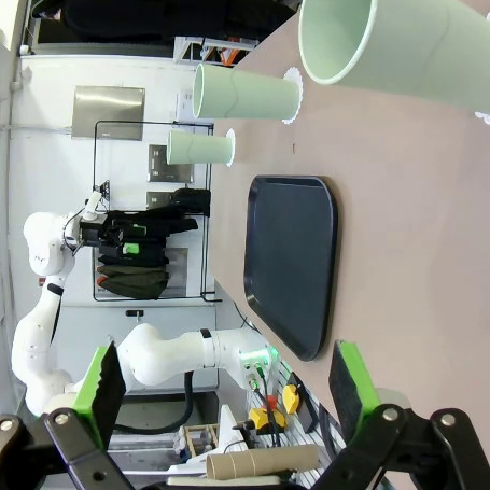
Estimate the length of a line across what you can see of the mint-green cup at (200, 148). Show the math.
Actual span: about 6.8 cm
Edges: (200, 162), (201, 134)
Span in pixels = sqrt((201 - 200)^2 + (162 - 134)^2) = 28 px
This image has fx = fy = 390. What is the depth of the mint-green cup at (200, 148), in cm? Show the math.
Distance from the camera = focal length * actual span / span in pixels = 390 * 6.8 / 28 = 94.7 cm
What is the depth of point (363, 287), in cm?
42.7
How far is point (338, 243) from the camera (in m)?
0.481
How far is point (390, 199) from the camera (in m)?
0.379
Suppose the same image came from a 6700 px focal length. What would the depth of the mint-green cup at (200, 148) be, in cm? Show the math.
Distance from the camera = focal length * actual span / span in pixels = 6700 * 6.8 / 28 = 1627.1 cm
